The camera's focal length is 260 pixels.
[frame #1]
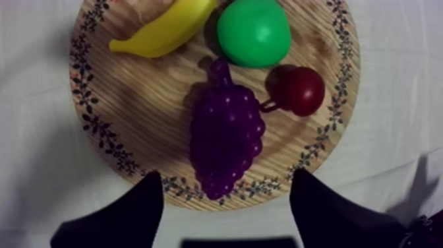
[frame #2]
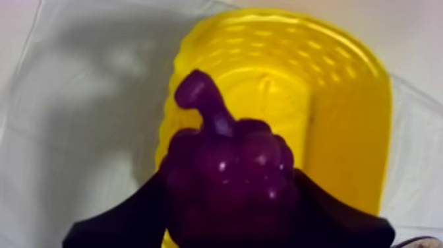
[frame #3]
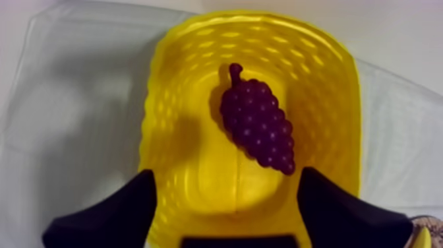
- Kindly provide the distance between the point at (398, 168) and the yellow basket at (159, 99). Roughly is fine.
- Roughly 14 inches
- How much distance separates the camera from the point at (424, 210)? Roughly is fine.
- Roughly 13 inches
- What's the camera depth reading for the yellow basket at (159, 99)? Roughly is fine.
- Roughly 9 inches
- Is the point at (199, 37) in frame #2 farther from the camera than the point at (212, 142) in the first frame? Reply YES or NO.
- NO
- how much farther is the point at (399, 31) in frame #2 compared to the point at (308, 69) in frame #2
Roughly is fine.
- Roughly 2 inches
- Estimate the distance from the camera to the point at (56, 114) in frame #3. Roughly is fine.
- Roughly 12 inches
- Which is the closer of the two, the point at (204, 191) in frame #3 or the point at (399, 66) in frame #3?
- The point at (204, 191) in frame #3
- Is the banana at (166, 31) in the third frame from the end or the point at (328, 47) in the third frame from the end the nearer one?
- The banana at (166, 31) in the third frame from the end
